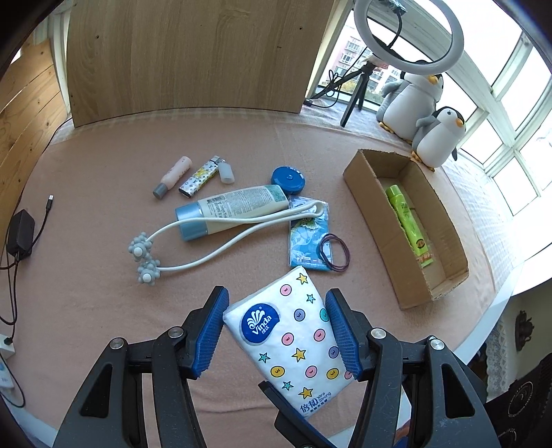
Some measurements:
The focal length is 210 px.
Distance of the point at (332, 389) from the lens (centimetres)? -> The point at (332, 389) sits about 9 cm away.
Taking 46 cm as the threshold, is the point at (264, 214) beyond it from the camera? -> Nope.
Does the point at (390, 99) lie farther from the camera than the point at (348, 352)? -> Yep.
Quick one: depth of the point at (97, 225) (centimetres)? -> The camera is 21 cm from the point at (97, 225).
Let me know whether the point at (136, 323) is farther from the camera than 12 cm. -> Yep.
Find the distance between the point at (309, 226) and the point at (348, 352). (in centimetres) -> Somewhere around 21 cm.
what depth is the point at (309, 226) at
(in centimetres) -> That's 28 cm.
